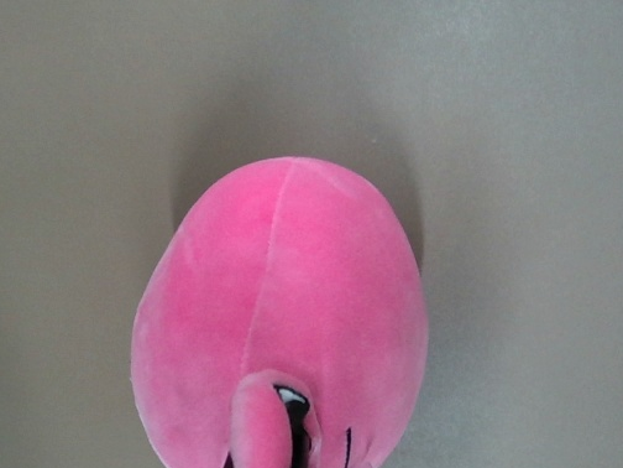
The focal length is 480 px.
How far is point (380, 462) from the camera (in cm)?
20.3
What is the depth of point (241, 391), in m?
0.14
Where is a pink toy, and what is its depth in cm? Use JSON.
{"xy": [284, 284], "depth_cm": 17.3}
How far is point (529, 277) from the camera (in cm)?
25.6
